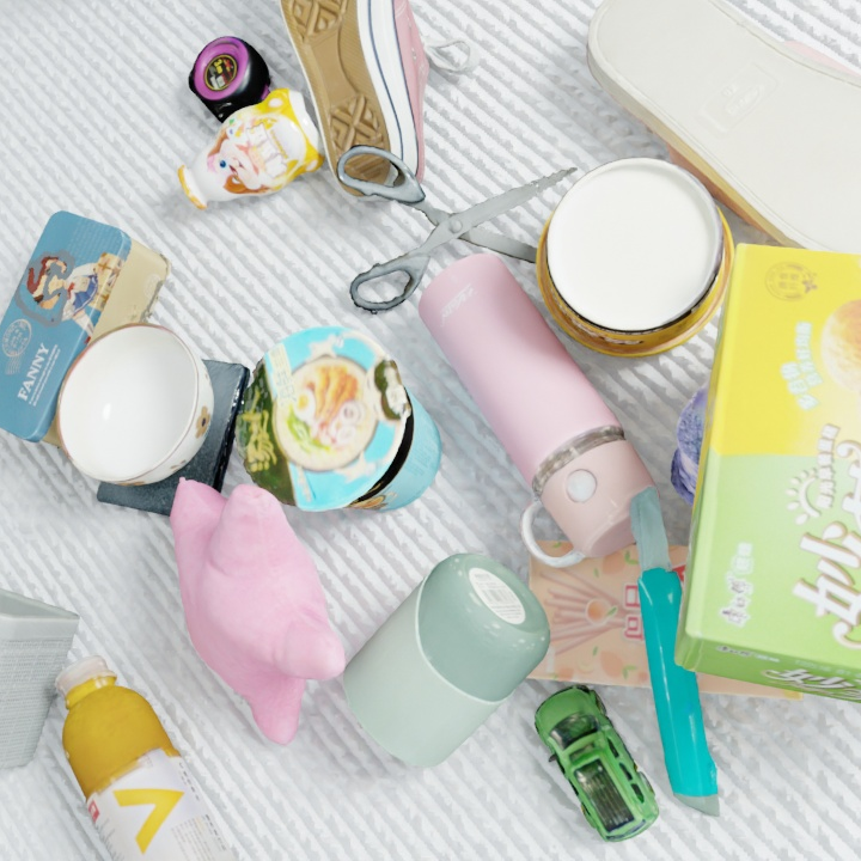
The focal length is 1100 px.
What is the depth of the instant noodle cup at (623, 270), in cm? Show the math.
Edges: (636, 157), (636, 357)
True span across the line of sight ≈ 11.6 cm
Span in pixels = 357 - 157 = 200 px
Depth = focal length · true span / span in pixels = 1100 · 11.6 / 200 = 63.8 cm
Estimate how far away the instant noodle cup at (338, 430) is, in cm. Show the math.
Edges: (235, 431), (439, 433)
True span across the line of sight ≈ 12.8 cm
Span in pixels = √((439 - 235)² + (433 - 431)²) = 204 px
Depth = focal length · true span / span in pixels = 1100 · 12.8 / 204 = 69.0 cm
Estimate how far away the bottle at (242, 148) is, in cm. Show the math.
Edges: (184, 191), (312, 121)
True span across the line of sight ≈ 10.7 cm
Span in pixels = √((312 - 184)² + (191 - 121)²) = 146 px
Depth = focal length · true span / span in pixels = 1100 · 10.7 / 146 = 80.6 cm
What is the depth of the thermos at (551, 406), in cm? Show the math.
Edges: (450, 263), (634, 544)
True span across the line of sight ≈ 20.6 cm
Span in pixels = √((634 - 450)² + (544 - 263)²) = 336 px
Depth = focal length · true span / span in pixels = 1100 · 20.6 / 336 = 67.4 cm
